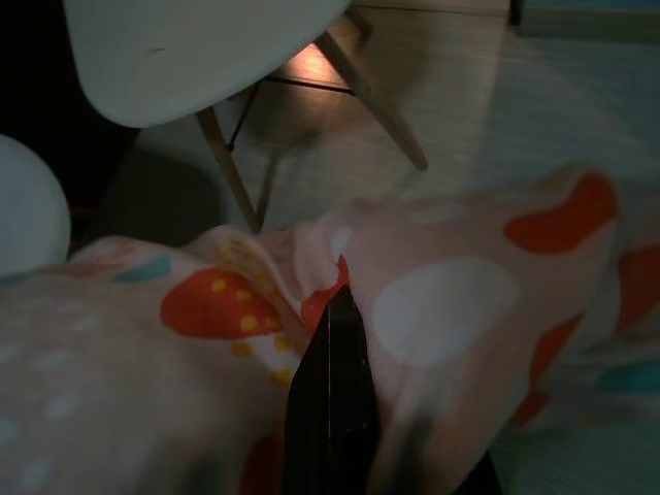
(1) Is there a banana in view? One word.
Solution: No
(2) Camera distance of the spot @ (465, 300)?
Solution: Approximately 7.0 centimeters
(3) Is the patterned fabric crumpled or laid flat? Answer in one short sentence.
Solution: The patterned fabric is crumpled.
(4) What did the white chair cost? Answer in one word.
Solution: Unknown
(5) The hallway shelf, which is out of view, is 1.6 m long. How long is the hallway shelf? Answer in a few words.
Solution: 1.6 m long
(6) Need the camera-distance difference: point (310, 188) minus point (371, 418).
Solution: Approximately 76.0 centimeters
